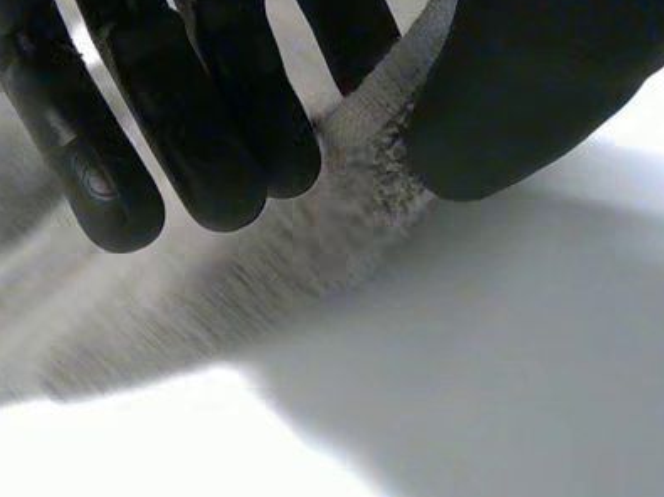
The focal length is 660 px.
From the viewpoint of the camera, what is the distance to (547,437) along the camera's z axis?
14.6 cm

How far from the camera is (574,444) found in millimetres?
144

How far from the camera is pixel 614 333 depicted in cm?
15.2

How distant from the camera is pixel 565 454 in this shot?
143 millimetres
